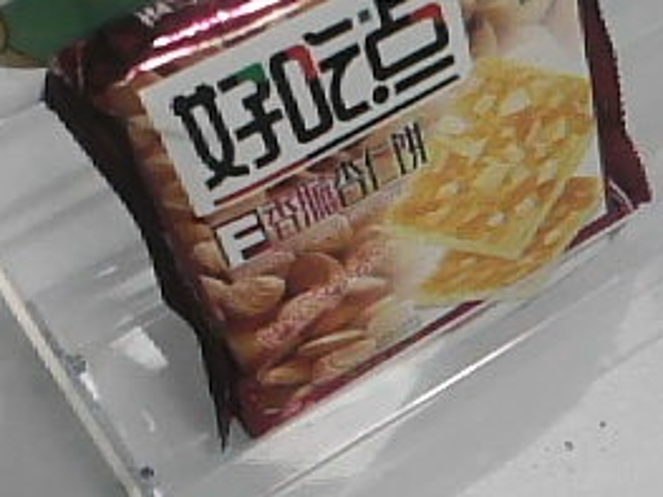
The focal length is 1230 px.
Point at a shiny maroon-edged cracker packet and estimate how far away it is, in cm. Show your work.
Position in the image: (356, 137)
Edge pixels: (150, 246), (598, 13)
Apparent size = sqrt((598 - 150)^2 + (246 - 13)^2) = 505 px
Real size ≈ 13.2 cm
Depth = focal length * real size / apparent size = 1230 * 13.2 / 505 = 32.2 cm
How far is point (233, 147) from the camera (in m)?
0.284
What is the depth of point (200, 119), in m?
0.277
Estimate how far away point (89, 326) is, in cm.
38.4
